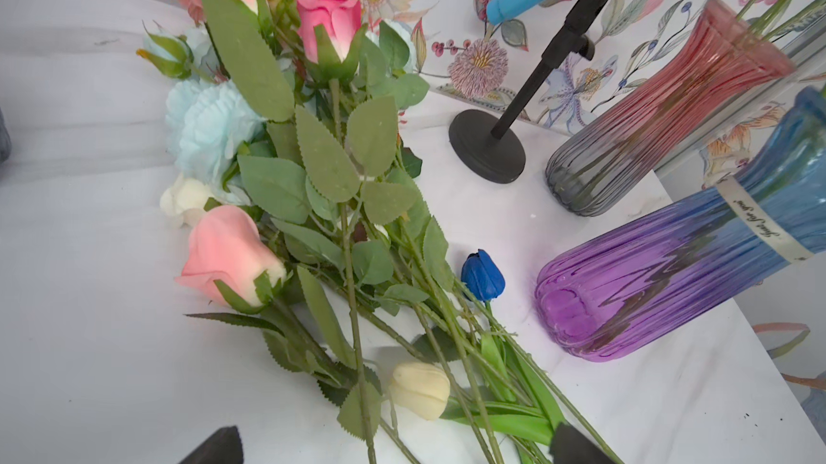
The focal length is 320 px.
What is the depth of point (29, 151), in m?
0.218
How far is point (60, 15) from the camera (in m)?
0.276
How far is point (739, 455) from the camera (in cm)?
34.7
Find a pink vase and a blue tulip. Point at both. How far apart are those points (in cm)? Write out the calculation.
Pink vase: at (725, 61), depth ≈ 29.0 cm
Blue tulip: at (480, 274), depth ≈ 28.0 cm
Difference across the image ≈ 28.8 cm
Depth difference = 29.0 − 28.0 = 1.0 cm
Straight-line distance = √(difference across the image² + depth difference²) = √(28.8² + 1.0²) = 28.8 cm
